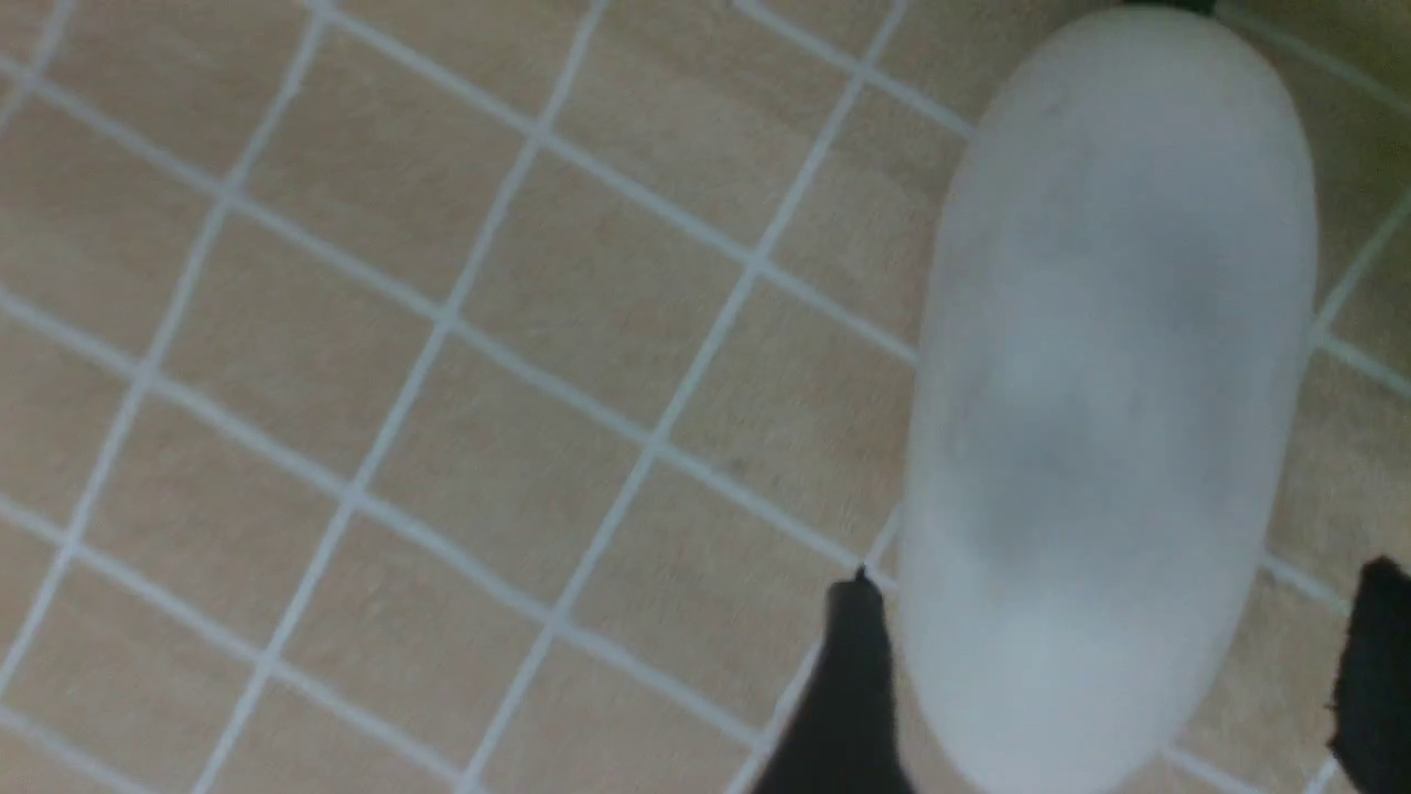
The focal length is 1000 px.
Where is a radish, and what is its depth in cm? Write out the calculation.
Location: (1115, 332)
Opposite edges: (917, 381), (1291, 428)
Size in pixels = √((1291 - 917)² + (428 - 381)²) = 377 px
Actual size ≈ 6.0 cm
Depth = focal length × actual size / size in pixels = 1000 × 6.0 / 377 = 15.9 cm
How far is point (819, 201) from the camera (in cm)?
19.8
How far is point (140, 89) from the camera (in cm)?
20.5
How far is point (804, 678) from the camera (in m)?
0.207
